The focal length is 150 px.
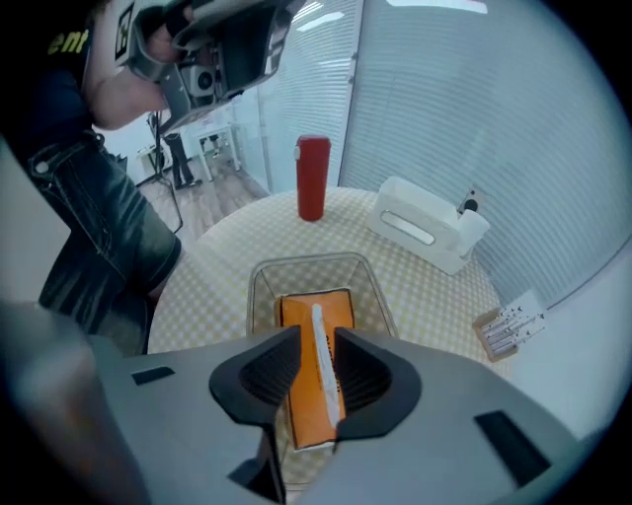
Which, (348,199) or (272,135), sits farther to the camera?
(272,135)

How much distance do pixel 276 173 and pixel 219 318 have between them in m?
1.26

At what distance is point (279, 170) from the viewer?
3.626ft

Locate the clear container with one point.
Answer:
(306, 263)

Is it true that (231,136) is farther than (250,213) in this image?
Yes

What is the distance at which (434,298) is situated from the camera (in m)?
0.23

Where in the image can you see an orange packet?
[302, 311]

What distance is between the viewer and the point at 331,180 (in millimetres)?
782

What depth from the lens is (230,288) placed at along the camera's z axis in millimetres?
222

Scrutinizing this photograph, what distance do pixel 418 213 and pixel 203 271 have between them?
42.1cm

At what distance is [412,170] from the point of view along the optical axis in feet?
1.54

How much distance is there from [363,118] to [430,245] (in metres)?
0.57

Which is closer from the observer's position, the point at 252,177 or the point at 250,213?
the point at 250,213

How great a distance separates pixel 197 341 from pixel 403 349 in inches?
10.17

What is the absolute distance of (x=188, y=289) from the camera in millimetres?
211

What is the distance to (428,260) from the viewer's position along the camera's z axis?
0.28 m

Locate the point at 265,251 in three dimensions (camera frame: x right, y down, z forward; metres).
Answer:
(-0.096, -0.002, 0.271)

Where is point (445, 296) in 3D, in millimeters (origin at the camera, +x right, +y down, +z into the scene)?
(258, 89, 236)

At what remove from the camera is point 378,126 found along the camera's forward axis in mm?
457
